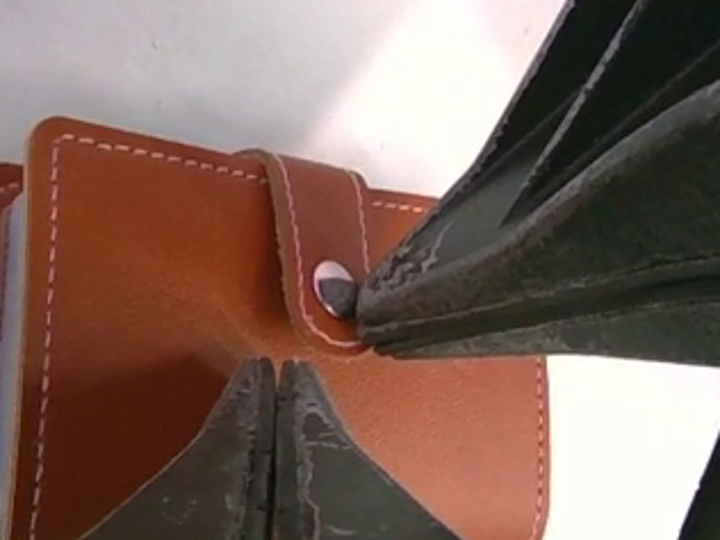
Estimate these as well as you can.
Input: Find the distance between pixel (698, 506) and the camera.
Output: 265mm
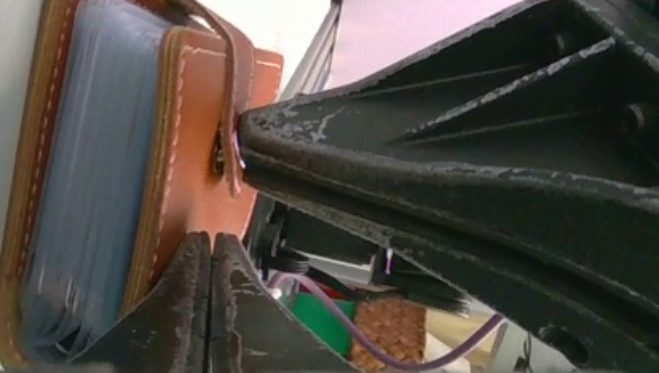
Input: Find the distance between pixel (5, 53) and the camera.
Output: 103mm
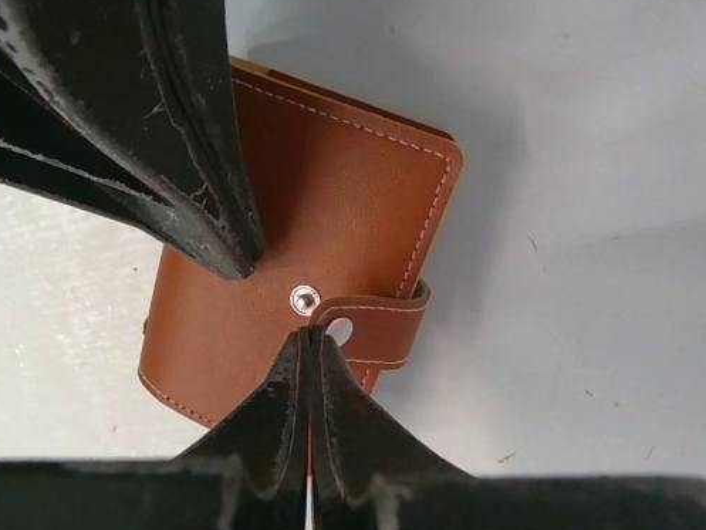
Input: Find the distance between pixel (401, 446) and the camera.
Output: 81mm
